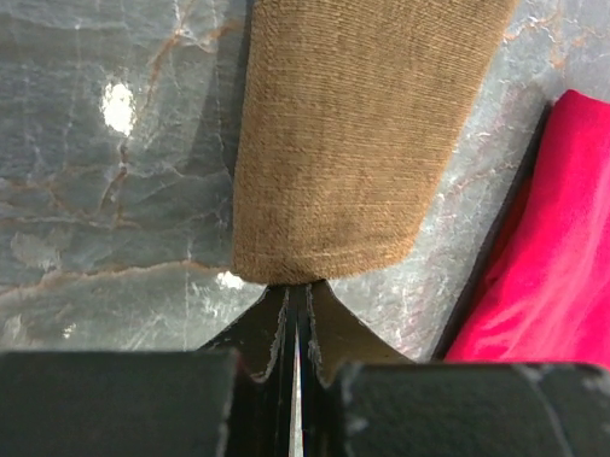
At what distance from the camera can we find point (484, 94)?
191mm

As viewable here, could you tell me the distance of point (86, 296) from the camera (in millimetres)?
121

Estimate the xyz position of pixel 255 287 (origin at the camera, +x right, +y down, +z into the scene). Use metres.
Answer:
(-0.016, 0.019, 0.157)

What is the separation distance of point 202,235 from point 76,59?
0.06 meters

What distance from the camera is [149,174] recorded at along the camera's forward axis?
11.8 centimetres

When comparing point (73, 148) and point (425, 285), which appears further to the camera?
point (425, 285)

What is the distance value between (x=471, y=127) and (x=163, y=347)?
0.478 ft

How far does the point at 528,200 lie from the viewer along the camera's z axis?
0.23m

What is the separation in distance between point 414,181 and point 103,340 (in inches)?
3.95

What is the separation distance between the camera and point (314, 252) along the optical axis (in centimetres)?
12.6

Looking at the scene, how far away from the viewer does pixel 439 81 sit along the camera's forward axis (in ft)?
0.44

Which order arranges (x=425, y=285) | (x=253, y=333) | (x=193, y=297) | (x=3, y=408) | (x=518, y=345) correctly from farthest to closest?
(x=518, y=345), (x=425, y=285), (x=193, y=297), (x=253, y=333), (x=3, y=408)

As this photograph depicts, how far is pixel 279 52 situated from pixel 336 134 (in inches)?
0.95

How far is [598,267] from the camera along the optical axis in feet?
0.92

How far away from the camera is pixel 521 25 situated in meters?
0.19

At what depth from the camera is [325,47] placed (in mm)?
111

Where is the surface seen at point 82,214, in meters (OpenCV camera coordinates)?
(-0.053, -0.004, 0.112)

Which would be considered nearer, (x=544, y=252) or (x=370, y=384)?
(x=370, y=384)

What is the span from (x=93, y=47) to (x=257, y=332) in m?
0.07

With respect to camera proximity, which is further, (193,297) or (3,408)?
(193,297)

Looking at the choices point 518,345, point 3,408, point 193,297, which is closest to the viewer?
point 3,408

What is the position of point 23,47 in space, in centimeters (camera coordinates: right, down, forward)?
(-5.6, -3.6, 9.1)

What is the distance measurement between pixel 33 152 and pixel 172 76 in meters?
0.04
